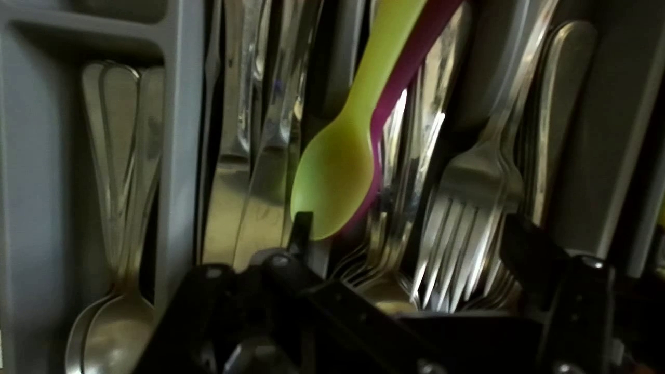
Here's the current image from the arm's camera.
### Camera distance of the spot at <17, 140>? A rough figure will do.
About 155 mm.

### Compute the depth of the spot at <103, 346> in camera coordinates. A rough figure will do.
About 182 mm.

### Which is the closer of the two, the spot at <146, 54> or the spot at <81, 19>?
The spot at <81, 19>.

